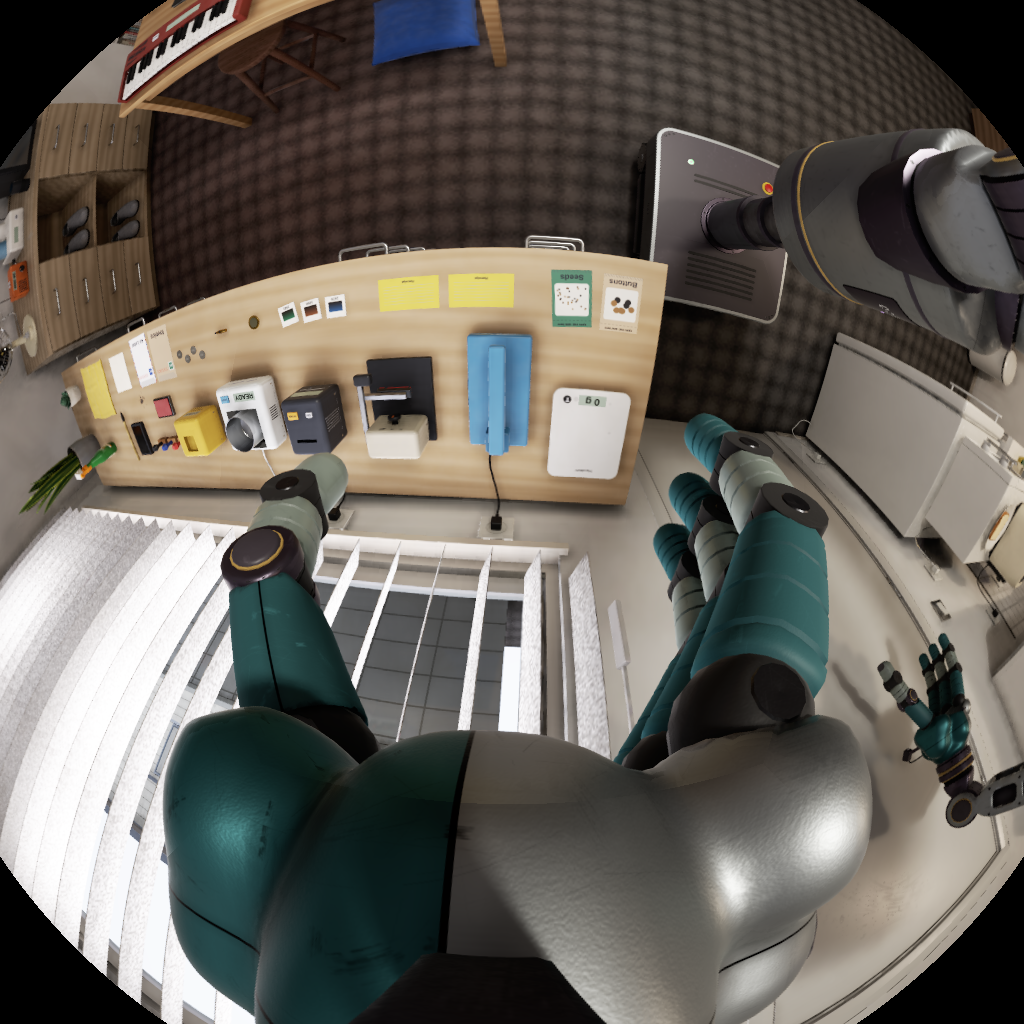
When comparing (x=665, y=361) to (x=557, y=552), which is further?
(x=665, y=361)

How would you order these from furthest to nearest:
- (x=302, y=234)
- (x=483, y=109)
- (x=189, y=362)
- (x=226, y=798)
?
(x=302, y=234) → (x=483, y=109) → (x=189, y=362) → (x=226, y=798)

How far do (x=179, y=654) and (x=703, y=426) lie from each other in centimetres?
83.3

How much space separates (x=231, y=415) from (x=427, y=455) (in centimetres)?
55.5

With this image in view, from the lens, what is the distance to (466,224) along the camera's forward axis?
111.0cm

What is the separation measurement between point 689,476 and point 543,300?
1.992 feet

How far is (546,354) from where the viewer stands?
2.365 feet

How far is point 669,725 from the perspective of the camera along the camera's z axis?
5.9 cm

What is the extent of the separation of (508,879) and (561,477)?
0.90 metres

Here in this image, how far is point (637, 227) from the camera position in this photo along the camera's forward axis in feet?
3.28

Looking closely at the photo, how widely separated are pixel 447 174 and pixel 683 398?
136.8 centimetres

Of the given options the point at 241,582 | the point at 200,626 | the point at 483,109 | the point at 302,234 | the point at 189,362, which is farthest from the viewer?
the point at 302,234

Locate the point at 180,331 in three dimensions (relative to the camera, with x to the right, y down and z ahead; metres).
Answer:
(-0.917, -0.499, 0.649)

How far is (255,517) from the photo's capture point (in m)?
0.14

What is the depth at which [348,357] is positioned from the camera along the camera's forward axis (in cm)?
73.2

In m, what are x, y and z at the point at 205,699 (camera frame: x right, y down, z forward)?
(-0.541, 0.331, 0.439)

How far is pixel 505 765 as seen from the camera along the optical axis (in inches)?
1.46

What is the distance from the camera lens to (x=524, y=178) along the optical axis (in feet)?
3.23

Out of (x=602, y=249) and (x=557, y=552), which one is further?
(x=602, y=249)

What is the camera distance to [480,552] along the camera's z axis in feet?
2.78

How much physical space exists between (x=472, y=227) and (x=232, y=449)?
1.15 m

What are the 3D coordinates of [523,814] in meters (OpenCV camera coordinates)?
(0.001, 0.030, 0.028)
